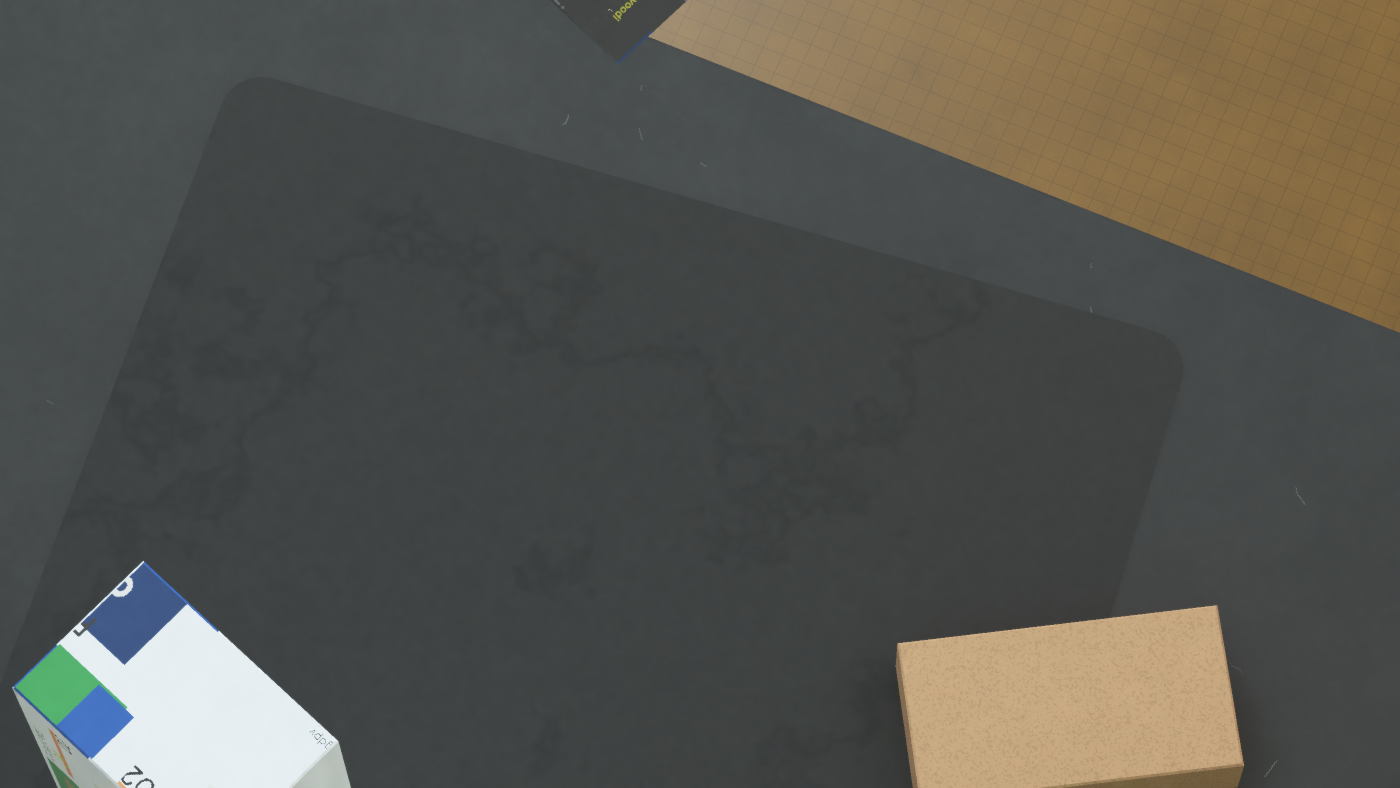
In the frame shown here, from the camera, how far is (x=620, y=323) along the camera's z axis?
6.307 ft

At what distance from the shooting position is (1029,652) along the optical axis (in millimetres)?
1844

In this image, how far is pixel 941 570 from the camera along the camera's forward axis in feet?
6.19

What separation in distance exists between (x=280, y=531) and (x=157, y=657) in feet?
0.64

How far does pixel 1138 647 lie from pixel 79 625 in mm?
391

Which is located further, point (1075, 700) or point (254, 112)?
point (254, 112)

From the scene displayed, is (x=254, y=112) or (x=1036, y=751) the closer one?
(x=1036, y=751)

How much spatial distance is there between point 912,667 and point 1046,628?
5.1cm

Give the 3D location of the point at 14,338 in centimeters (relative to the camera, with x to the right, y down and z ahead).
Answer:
(-25.9, -2.1, 192.4)

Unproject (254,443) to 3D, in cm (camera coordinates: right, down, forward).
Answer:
(-16.7, 1.9, 190.7)

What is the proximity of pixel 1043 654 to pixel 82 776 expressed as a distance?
0.35 metres

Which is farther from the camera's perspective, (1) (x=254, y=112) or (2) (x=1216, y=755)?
(1) (x=254, y=112)

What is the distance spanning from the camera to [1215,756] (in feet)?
6.00

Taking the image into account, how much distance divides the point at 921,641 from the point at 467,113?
28.2 centimetres

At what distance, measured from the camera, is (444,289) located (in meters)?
1.93

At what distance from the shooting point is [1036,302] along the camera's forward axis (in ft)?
6.31

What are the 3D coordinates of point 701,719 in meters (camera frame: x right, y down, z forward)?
(0.001, 0.119, 1.866)

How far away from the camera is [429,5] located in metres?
1.97

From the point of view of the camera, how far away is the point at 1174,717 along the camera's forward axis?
6.018 ft

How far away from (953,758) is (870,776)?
41 millimetres

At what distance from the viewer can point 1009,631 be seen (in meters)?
1.85
